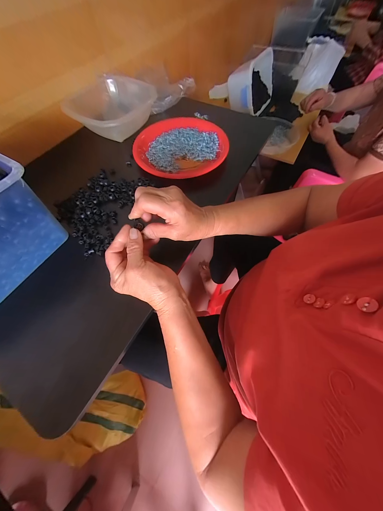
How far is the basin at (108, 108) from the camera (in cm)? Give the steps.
Endpoints: (66, 98), (143, 125)
Physical size ~ 21.5 cm
Apparent size = sqrt((143 - 66)**2 + (125 - 98)**2) = 82 px
Focal length ~ 170 px
Distance = focal length * physical size / apparent size = 170 * 21.5 / 82 = 44.6 cm
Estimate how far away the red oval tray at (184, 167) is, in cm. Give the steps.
Endpoints: (132, 148), (229, 148)
Physical size ~ 23.9 cm
Apparent size = 229 - 132 = 97 px
Distance = focal length * physical size / apparent size = 170 * 23.9 / 97 = 41.9 cm
